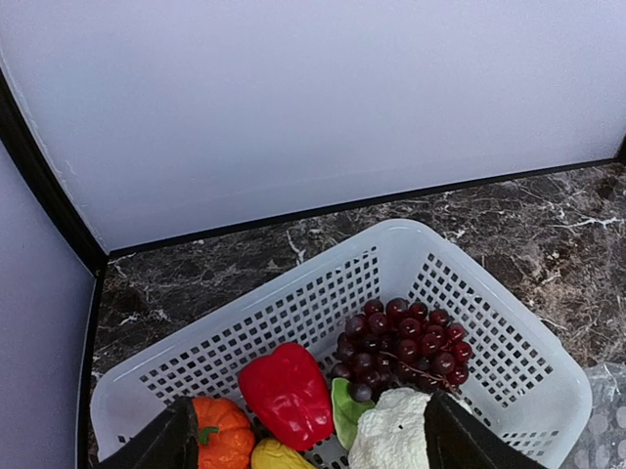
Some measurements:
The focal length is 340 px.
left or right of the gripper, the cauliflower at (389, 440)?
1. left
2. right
2
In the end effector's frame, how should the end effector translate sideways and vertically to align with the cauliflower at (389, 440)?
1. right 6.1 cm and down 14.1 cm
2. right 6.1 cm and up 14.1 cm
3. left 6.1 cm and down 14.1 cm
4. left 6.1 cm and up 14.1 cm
1
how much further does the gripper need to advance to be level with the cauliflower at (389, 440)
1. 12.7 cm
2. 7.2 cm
2
